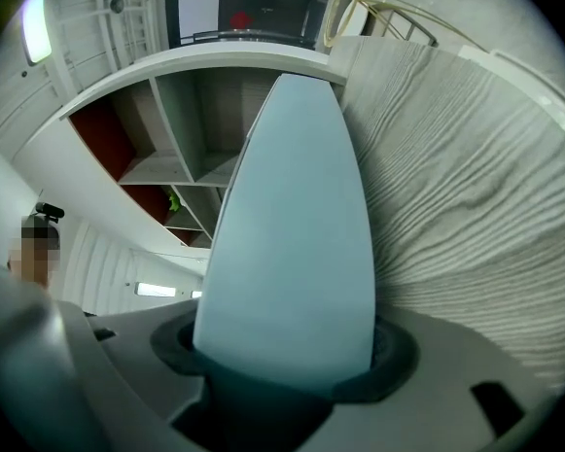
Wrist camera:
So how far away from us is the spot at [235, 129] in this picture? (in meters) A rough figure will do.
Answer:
0.33 meters
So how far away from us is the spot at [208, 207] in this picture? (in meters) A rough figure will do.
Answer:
0.59 meters
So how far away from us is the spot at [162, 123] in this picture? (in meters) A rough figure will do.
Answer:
0.28 meters
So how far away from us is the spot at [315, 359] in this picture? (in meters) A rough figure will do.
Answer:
0.05 meters
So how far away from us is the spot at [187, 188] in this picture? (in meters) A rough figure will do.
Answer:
0.40 meters
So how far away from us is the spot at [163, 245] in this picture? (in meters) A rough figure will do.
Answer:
1.40 meters
